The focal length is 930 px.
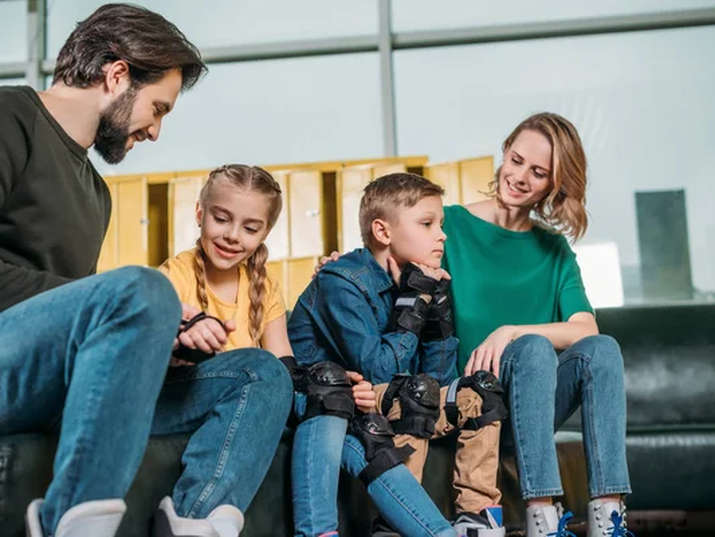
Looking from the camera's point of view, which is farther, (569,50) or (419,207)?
(569,50)

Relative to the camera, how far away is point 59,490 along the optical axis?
106 cm

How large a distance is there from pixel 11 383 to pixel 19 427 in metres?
0.09

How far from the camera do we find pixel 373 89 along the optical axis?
522 cm

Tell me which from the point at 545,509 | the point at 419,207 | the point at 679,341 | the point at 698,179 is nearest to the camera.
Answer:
the point at 545,509

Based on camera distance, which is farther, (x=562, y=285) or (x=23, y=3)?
(x=23, y=3)

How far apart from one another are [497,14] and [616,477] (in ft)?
12.9

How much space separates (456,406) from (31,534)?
89cm

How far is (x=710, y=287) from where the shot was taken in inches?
194

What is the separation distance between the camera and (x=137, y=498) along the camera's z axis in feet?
4.26

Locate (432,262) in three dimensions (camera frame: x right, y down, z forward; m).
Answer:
(0.16, -0.01, 1.99)

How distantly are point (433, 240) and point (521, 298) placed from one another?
282mm

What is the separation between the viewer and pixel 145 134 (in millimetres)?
1625

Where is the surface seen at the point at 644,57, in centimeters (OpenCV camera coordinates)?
(158, -116, 516)

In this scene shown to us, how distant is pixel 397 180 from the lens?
2.10 meters

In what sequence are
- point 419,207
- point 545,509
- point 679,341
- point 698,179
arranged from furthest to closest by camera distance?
point 698,179 > point 679,341 > point 419,207 > point 545,509

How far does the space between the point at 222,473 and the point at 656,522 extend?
1.74 metres

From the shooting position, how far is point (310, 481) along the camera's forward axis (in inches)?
61.4

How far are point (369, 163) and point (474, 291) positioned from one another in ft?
7.19

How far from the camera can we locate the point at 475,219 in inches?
87.2

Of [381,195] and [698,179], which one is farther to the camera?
[698,179]

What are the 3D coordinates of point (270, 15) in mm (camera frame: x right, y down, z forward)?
(-504, -1461, 5386)

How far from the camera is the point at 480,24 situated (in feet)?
17.1
